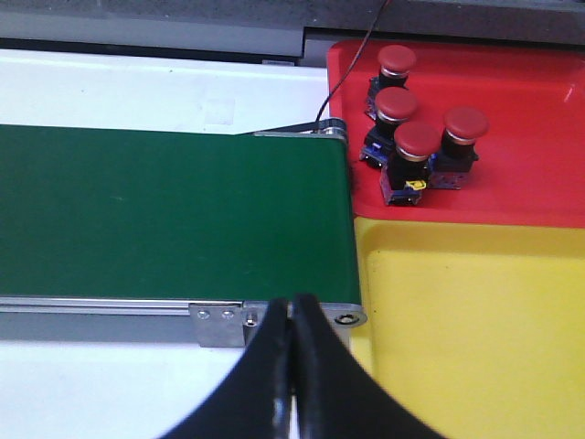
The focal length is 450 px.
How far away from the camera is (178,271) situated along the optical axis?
29.5 centimetres

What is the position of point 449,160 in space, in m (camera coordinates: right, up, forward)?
(0.144, 0.044, 0.409)

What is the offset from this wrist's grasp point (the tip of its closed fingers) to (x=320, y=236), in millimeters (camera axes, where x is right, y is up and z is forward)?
(19, 13, 201)

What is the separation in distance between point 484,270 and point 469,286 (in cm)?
2.3

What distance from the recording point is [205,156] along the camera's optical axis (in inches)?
13.99

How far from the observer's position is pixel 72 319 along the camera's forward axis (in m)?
0.338

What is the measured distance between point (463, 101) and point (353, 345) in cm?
33.3

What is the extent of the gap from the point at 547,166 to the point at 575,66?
0.151 m

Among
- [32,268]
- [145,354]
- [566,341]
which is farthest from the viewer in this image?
[566,341]

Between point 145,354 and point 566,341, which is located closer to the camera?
point 145,354

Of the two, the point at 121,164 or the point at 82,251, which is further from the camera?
the point at 121,164

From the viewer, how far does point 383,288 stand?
371mm

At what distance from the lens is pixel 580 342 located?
13.86 inches

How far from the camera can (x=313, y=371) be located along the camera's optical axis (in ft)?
0.256

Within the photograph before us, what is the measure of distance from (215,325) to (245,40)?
0.353 meters

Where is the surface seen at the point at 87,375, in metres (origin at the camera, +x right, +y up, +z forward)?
(-0.141, -0.116, 0.317)

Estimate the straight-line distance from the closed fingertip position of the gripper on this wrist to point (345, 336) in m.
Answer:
0.227

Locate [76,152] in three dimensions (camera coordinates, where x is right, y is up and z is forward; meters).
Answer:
(-0.164, 0.044, 0.349)

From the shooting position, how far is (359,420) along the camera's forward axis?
63mm

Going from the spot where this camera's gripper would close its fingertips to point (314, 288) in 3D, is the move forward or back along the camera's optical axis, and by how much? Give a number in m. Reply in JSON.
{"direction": "forward", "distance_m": 0.176}

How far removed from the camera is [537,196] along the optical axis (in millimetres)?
443

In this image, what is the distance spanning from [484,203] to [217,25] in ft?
1.121

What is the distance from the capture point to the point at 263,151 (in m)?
0.363

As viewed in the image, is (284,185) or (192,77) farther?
(192,77)

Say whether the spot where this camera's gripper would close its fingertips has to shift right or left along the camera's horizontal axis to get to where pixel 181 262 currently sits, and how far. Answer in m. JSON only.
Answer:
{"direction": "left", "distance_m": 0.075}

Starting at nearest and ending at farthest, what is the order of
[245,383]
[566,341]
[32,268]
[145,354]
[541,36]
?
[245,383] < [32,268] < [145,354] < [566,341] < [541,36]

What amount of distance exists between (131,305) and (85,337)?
3.02 inches
